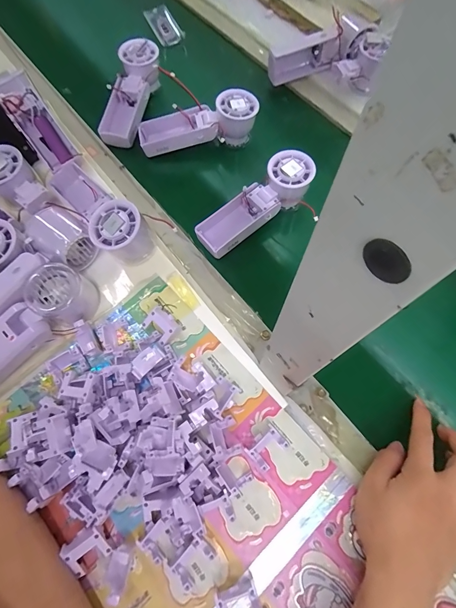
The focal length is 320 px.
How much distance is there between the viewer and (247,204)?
422 mm

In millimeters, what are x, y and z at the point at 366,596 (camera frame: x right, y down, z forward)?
(105, 223, 245)

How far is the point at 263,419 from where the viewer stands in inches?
12.73

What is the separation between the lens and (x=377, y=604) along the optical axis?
23.9cm

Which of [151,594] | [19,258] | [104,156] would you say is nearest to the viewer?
[151,594]

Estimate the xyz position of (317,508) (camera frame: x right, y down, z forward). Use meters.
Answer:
(0.083, 0.190, 0.299)

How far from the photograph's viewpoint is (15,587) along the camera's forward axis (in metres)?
0.24

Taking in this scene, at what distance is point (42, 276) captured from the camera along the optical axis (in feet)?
1.09

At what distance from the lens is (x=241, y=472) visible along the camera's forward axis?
1.014 feet

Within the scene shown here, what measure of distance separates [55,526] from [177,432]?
0.15 metres

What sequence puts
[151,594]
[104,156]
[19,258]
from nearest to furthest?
[151,594], [19,258], [104,156]

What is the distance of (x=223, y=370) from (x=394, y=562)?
0.676 feet

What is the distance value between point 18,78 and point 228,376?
0.46 m

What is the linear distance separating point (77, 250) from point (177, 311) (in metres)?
0.14

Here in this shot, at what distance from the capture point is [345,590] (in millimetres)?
277

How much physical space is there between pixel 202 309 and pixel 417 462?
254mm

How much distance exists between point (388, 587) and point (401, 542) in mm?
32

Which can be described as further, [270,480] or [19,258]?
[19,258]

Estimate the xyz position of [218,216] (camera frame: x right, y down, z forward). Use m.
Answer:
(-0.012, -0.112, 0.412)

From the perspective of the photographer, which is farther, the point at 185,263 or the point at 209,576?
the point at 185,263

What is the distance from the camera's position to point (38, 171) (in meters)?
0.46

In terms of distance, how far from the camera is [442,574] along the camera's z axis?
0.25 m
